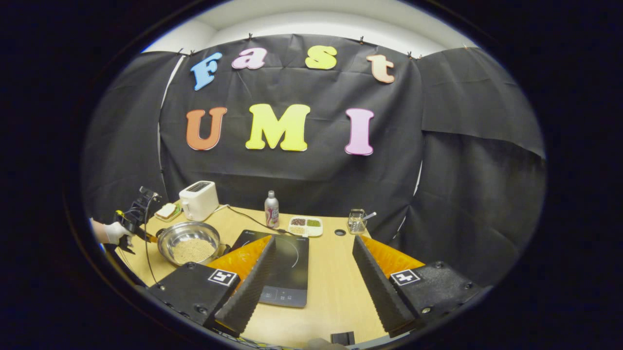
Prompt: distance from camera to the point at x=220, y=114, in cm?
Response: 69.5 centimeters

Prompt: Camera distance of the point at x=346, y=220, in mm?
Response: 726 millimeters

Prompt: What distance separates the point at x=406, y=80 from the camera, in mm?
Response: 640 millimeters

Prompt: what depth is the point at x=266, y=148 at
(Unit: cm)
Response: 77.7 centimeters

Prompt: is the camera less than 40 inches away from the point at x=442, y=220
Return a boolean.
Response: true

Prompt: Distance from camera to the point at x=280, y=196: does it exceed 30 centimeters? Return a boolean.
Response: true

